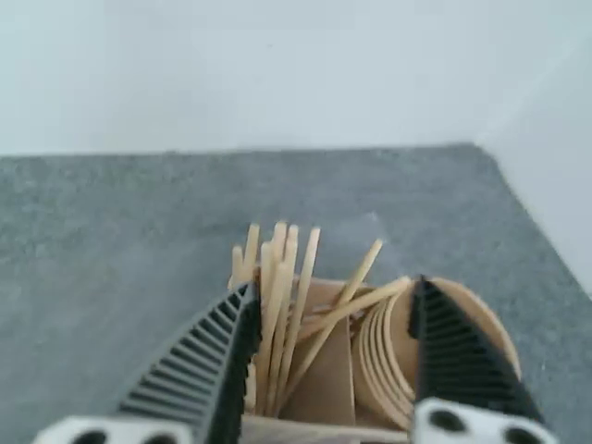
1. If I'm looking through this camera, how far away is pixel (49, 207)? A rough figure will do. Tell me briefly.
Roughly 36cm.
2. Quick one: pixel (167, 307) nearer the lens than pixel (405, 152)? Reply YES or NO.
YES.
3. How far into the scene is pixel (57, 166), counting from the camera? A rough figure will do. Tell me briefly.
Approximately 39cm.
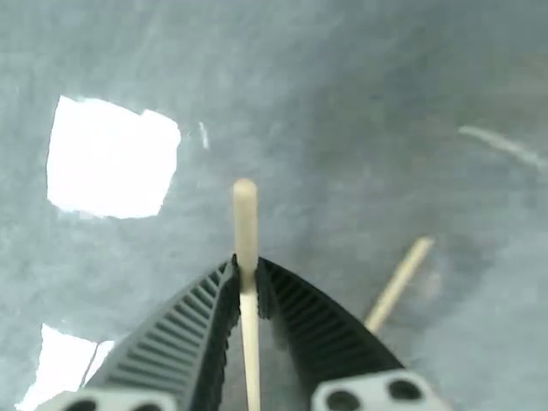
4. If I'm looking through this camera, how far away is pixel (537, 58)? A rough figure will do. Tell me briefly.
Roughly 16cm.
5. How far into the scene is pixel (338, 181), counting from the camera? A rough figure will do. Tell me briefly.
Approximately 18cm.
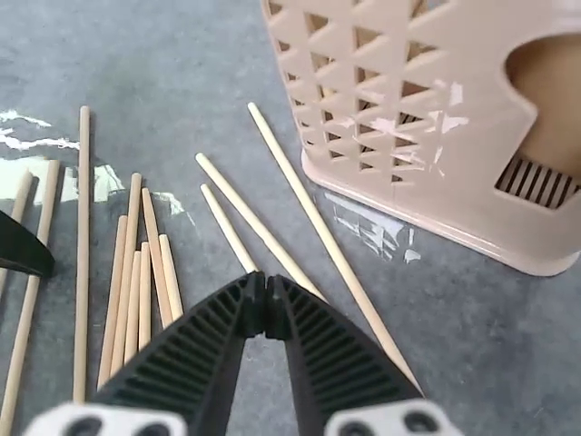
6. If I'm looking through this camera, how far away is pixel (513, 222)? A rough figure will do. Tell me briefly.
Roughly 16cm.
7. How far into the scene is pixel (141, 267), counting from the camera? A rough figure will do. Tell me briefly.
Approximately 22cm.
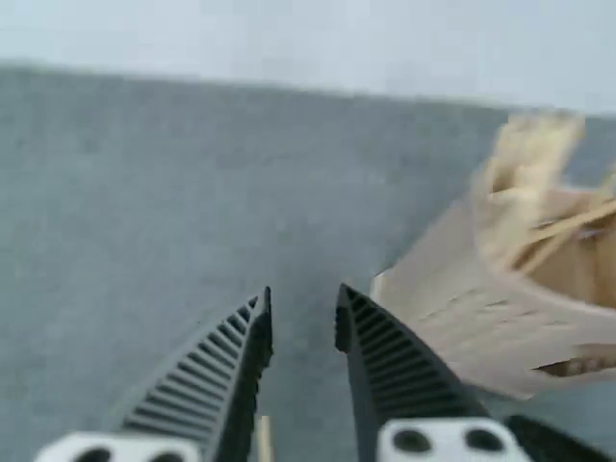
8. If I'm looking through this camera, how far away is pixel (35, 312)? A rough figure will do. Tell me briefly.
Roughly 29cm.
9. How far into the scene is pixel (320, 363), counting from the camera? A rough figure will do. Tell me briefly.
Approximately 32cm.
